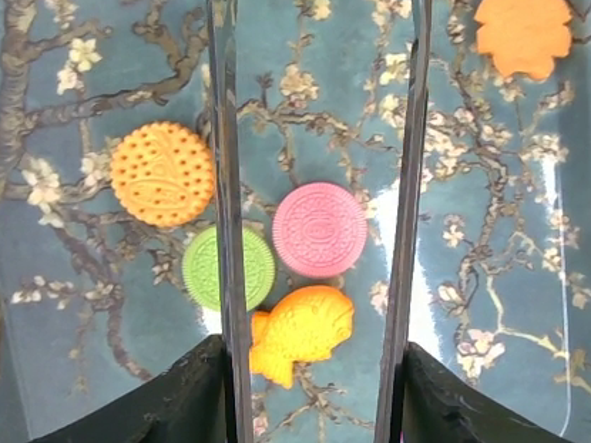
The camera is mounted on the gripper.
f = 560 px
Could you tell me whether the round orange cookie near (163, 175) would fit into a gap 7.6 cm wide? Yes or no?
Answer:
yes
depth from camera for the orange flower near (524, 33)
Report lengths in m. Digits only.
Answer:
0.242
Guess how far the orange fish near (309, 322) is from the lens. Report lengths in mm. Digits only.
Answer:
259
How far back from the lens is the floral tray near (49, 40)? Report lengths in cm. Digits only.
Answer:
25.7
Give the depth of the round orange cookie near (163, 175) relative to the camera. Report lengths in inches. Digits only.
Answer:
10.0
